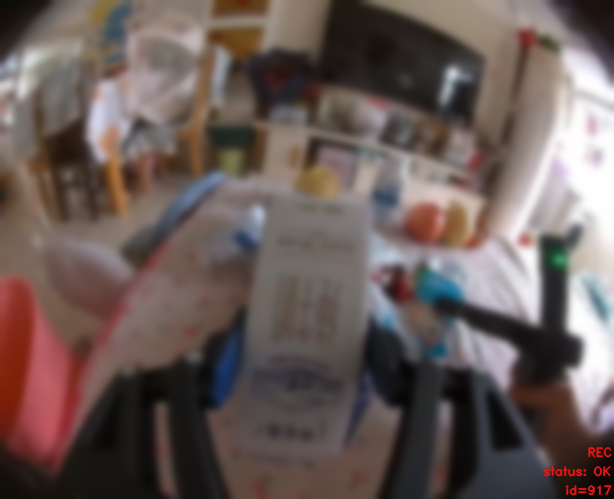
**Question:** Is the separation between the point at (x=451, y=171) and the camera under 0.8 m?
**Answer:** No

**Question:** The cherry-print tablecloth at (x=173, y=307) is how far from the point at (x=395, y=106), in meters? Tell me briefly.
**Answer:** About 1.72 m, straight-line.

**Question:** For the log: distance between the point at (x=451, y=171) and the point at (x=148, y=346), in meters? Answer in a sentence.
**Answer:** I get 1.75 m.

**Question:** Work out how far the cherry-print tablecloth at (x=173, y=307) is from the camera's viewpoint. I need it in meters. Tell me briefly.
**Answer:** About 0.21 m from the camera.

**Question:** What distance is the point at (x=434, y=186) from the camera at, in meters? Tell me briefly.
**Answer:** 1.38 m, roughly.

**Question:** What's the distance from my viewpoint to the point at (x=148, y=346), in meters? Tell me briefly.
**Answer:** Estimated at 0.17 m.

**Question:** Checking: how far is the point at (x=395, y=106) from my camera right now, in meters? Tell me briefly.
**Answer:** Roughly 1.32 m.

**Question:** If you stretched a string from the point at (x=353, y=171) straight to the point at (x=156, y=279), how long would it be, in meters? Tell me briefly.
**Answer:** About 1.31 m apart.

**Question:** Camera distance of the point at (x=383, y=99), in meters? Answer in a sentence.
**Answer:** I'd say 1.30 m.

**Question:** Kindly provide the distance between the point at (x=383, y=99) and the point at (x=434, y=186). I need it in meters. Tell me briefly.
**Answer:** 0.69 m or so.

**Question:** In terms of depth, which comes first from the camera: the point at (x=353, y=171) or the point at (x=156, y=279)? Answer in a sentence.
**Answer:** That's the point at (x=156, y=279).

